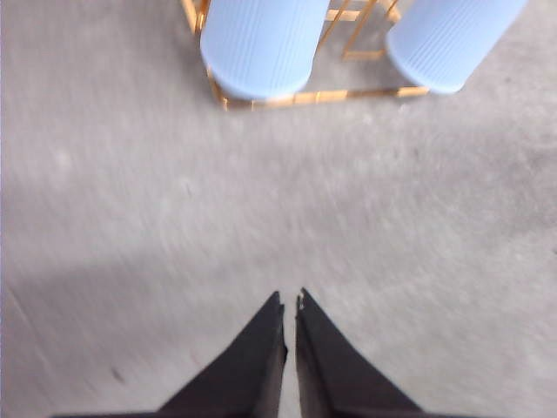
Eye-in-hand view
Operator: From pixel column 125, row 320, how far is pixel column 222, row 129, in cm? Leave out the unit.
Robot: 16.0
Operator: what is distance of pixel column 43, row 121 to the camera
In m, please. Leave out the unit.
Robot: 0.272
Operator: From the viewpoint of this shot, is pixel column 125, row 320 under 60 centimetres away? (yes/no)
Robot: Yes
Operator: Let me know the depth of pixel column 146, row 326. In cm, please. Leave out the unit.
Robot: 24.3
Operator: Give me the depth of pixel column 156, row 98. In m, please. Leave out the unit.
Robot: 0.309
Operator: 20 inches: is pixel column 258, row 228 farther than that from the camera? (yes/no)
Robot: No
